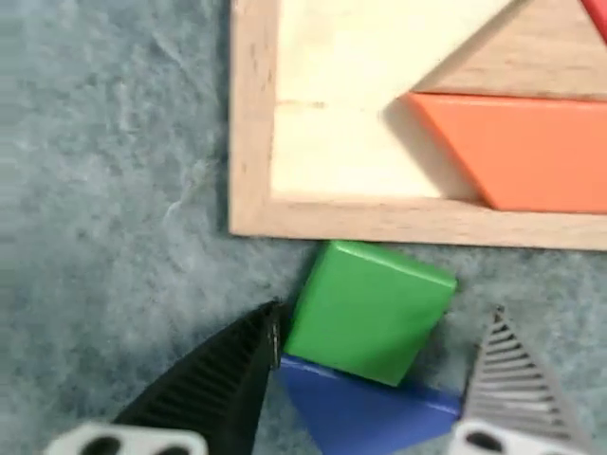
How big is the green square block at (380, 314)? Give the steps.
Physical size ≈ 3.5 cm
Edges: (303, 289), (429, 331)
Size in the image = √((429 − 303)² + (331 − 289)²) = 133 px
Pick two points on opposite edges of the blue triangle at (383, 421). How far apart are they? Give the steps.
Physical size ≈ 4.5 cm
Edges: (293, 402), (442, 434)
Size in the image = √((442 − 293)² + (434 − 402)²) = 152 px
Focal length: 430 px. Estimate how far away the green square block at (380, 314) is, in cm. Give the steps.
Distance from the camera = focal length × physical size / size in the image = 430 × 3.5 / 133 = 11.3 cm
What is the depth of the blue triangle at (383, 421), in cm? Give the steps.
Distance from the camera = focal length × physical size / size in the image = 430 × 4.5 / 152 = 12.7 cm
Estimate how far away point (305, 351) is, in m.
0.117
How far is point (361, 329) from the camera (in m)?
0.114
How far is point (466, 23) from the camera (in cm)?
9.0
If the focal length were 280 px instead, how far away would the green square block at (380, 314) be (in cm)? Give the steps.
Distance from the camera = focal length × physical size / size in the image = 280 × 3.5 / 133 = 7.4 cm
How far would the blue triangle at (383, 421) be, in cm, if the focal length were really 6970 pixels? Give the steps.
Distance from the camera = focal length × physical size / size in the image = 6970 × 4.5 / 152 = 206.3 cm
